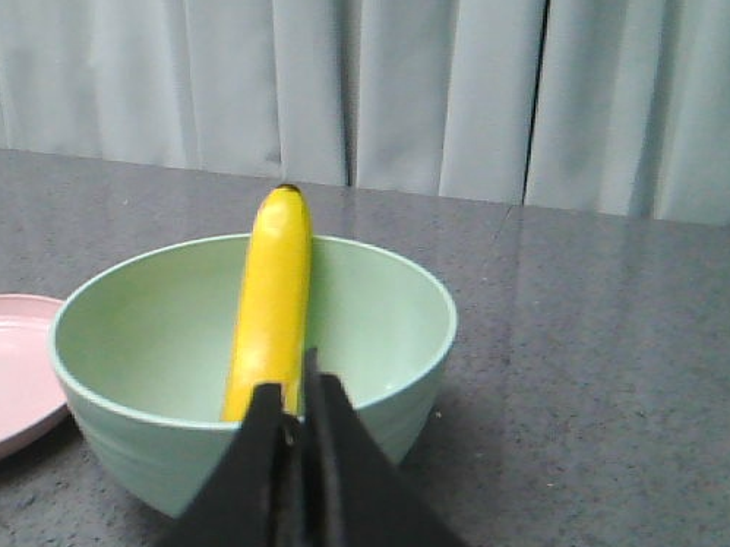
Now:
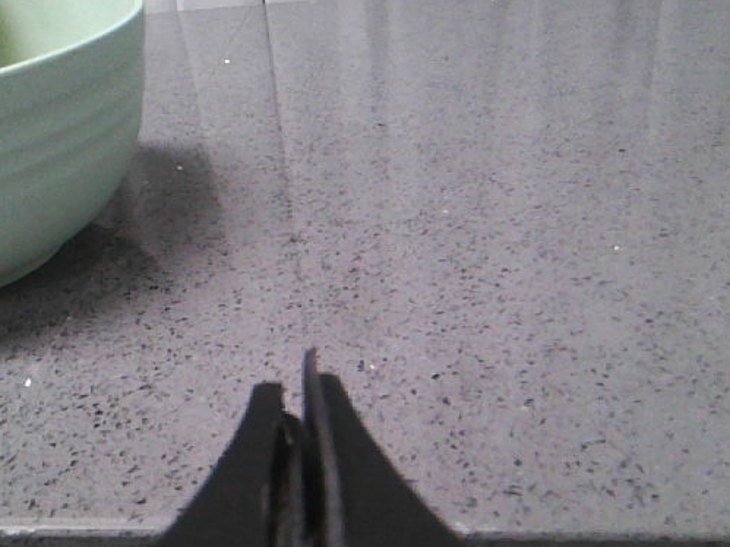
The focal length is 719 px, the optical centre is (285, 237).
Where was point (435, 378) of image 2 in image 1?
out of view
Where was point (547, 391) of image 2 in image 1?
out of view
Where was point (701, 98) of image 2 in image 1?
out of view
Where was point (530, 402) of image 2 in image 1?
out of view
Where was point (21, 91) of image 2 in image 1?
[363, 418]
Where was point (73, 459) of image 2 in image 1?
out of view
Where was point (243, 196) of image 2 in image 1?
[498, 471]
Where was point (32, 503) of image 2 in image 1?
out of view
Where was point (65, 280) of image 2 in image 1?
hidden
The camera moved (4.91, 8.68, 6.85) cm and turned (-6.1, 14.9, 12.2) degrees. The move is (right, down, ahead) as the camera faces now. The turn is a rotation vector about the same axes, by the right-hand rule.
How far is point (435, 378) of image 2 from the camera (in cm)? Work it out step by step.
Match in image 1: out of view, so can't triangulate
Estimated depth ≈ 22.5 cm
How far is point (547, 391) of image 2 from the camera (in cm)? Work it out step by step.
Match in image 1: out of view, so can't triangulate
Estimated depth ≈ 21.5 cm
